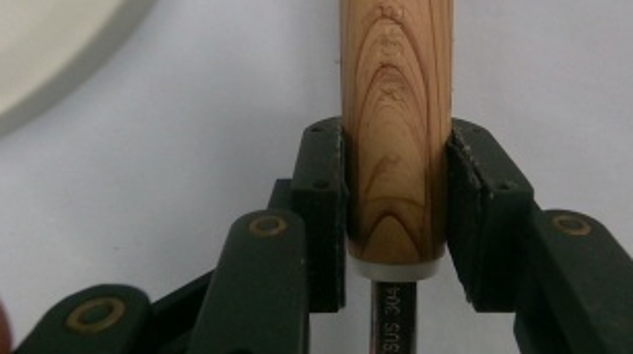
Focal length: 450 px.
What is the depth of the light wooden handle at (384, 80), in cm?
8.7
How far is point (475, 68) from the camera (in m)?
0.120
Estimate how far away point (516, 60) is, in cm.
12.1
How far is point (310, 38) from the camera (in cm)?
11.7
